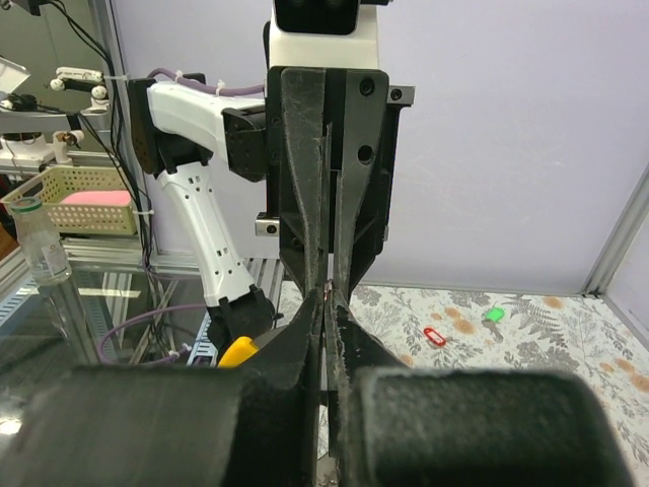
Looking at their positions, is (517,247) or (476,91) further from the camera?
(517,247)

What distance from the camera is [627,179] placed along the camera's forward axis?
789 mm

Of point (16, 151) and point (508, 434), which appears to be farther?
point (16, 151)

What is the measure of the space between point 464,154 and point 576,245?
35.3cm

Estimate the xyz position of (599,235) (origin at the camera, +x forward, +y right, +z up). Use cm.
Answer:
(86.1, 59.5, 2.7)

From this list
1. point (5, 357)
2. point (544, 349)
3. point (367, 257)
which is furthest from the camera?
point (544, 349)

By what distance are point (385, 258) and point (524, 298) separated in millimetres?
308

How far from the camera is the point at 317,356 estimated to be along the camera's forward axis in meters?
0.088

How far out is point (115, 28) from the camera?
0.650m

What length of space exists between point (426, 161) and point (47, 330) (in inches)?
29.66

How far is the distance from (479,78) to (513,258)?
410 mm

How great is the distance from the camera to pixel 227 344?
564mm

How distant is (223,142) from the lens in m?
0.371

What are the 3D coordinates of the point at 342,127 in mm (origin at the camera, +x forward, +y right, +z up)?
(194, 7, 59)

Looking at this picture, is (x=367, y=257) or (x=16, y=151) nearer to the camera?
(x=367, y=257)

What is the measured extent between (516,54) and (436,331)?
1.661 feet

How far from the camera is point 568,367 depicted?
69.0cm

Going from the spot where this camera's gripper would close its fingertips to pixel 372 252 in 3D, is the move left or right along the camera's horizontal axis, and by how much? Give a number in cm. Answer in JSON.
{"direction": "right", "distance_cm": 2.6}

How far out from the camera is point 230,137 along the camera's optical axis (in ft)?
1.152

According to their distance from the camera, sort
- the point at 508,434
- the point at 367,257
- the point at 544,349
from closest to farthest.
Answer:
the point at 508,434, the point at 367,257, the point at 544,349

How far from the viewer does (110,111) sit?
2.304 ft

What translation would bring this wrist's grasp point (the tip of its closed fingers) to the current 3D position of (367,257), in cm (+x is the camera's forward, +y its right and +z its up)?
(7.5, 2.3, 1.3)

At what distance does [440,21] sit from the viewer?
64.6 cm

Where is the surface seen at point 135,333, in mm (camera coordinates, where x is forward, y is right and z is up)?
(691, -338, -149)

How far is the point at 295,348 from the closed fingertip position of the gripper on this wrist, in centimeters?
6.1

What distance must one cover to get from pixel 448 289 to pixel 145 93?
673 mm

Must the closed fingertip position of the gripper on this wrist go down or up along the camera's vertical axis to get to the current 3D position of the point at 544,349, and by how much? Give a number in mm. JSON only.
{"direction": "down", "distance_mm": 168}
